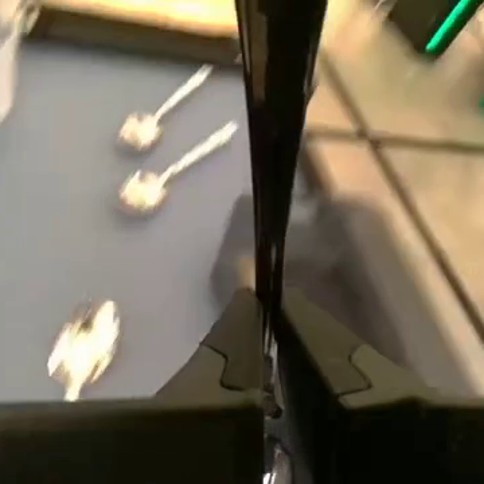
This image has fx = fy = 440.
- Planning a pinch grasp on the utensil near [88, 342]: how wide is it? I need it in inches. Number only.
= 1.5
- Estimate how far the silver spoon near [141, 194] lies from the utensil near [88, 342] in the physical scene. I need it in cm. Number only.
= 14.2
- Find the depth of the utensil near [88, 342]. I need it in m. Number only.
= 0.302
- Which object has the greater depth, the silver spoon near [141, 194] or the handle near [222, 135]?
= handle
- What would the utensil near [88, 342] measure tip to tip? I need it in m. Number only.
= 0.066
